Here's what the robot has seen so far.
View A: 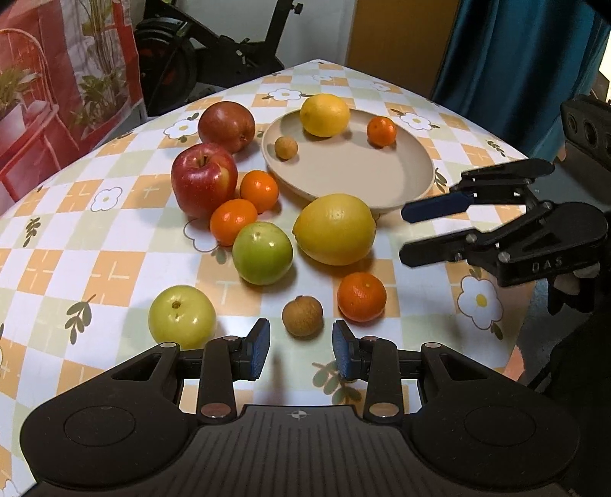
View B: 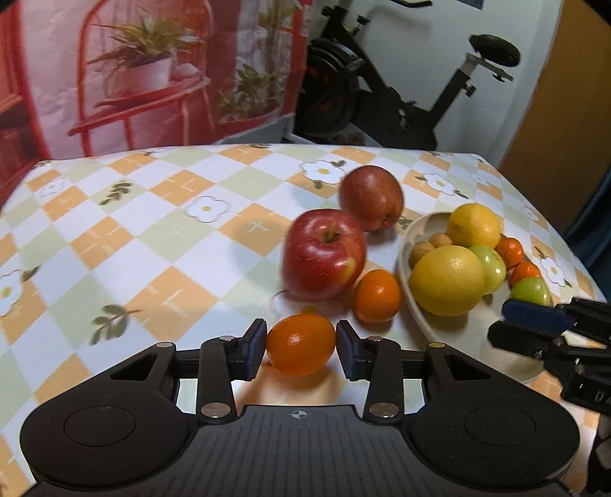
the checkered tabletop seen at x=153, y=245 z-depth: 232 mm.
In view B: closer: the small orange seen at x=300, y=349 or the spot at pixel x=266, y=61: The small orange seen at x=300, y=349.
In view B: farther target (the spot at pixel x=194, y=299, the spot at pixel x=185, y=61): The spot at pixel x=185, y=61.
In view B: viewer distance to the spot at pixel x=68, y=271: 197 mm.
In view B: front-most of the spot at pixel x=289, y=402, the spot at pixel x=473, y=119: The spot at pixel x=289, y=402.
